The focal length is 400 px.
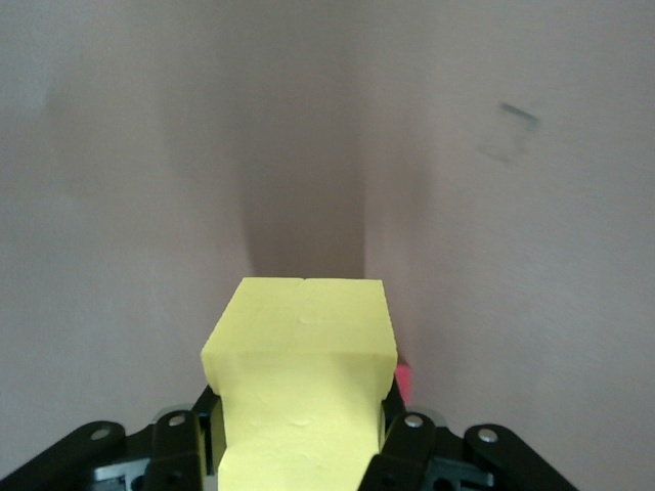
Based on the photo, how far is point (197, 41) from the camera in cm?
21.7

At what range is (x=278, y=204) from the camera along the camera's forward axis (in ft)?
0.758

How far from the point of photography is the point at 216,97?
0.731ft

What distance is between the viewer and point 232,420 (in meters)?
0.132

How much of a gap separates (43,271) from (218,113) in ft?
0.630

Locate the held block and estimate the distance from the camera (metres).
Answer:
(303, 383), 0.126 metres

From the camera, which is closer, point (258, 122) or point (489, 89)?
point (489, 89)

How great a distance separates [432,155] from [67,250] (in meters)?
0.259

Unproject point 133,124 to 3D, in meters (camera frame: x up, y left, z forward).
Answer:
(0.077, 0.120, 0.241)

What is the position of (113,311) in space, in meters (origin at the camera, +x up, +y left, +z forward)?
(-0.045, 0.159, 0.288)

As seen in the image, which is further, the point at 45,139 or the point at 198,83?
the point at 45,139

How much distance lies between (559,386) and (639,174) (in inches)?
4.62

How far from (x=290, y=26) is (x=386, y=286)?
14.8cm

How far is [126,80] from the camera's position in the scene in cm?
23.4

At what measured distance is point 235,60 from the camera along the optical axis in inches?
8.43

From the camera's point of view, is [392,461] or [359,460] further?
[359,460]

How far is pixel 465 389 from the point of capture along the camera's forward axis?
0.765 ft

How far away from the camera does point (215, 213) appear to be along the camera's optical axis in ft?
0.799
